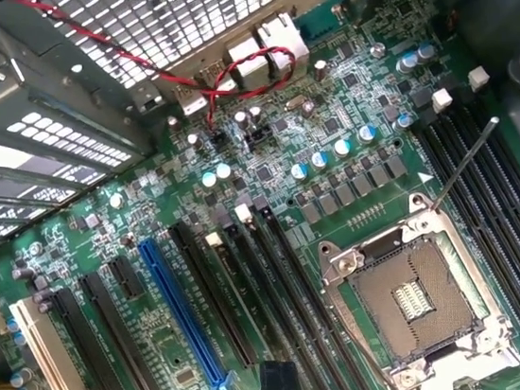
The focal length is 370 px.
- Would the processor socket make it through a 17 centimetres-wide passage?
- Yes
- If I'm looking through this camera, how far away is the processor socket?
- Roughly 20.5 centimetres
- please estimate depth for the motherboard
- Roughly 21.2 centimetres
